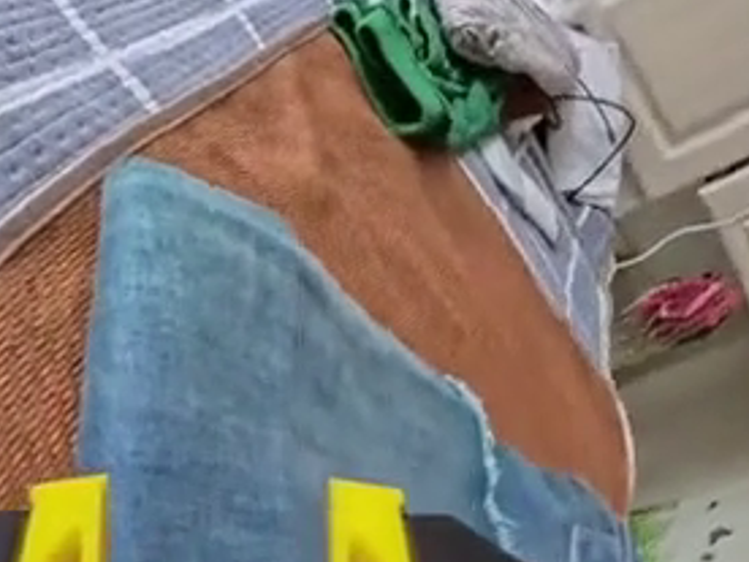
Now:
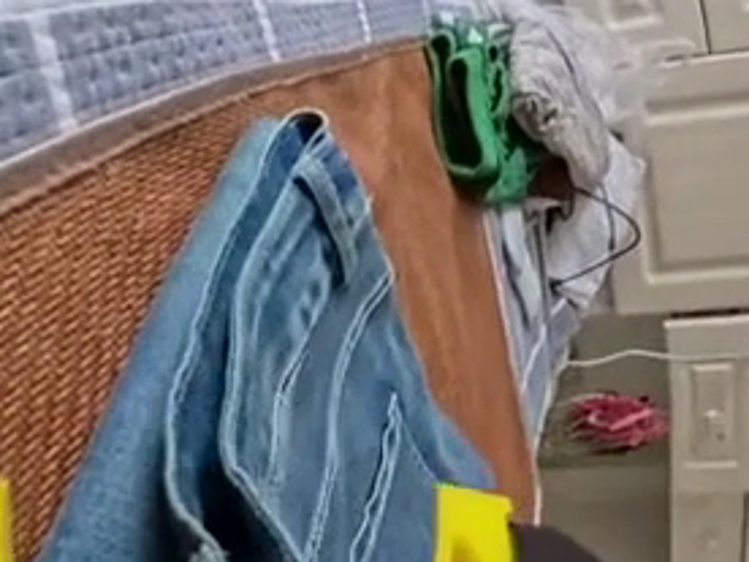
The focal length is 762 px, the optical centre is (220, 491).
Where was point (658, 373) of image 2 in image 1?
[711, 243]
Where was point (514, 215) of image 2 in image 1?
[496, 147]
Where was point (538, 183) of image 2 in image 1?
[511, 106]
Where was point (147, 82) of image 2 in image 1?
[12, 191]
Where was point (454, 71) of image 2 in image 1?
[365, 39]
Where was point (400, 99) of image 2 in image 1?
[316, 88]
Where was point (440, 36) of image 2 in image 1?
[341, 11]
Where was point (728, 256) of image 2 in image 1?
[736, 103]
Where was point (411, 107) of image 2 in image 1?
[332, 91]
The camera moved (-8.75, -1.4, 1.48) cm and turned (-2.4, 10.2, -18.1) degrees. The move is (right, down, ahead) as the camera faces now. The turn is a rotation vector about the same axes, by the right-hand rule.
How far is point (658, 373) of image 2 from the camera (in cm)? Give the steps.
Match in image 1: (711, 243)
Lens distortion: too large to triangulate
Depth ≈ 208.0 cm
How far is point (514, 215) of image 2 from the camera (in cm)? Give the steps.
Match in image 1: (496, 147)
Lens distortion: too large to triangulate
Depth ≈ 123.0 cm
